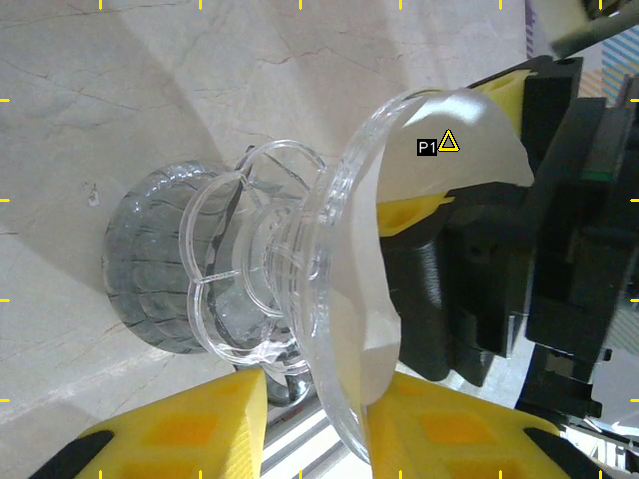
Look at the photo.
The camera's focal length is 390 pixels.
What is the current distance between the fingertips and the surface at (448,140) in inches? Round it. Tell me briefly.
The surface at (448,140) is 3 inches away.
